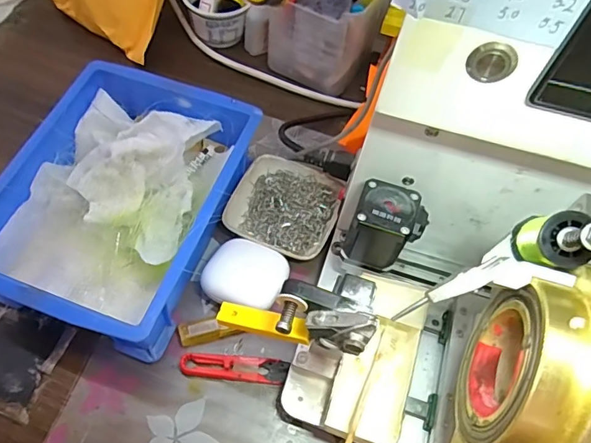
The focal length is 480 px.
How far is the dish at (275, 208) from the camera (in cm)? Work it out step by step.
Endpoints: (236, 186), (333, 227)
Actual size ≈ 10.1 cm
Size in the image = √((333 − 236)² + (227 − 186)²) = 105 px
Depth = focal length × actual size / size in the image = 480 × 10.1 / 105 = 46.2 cm
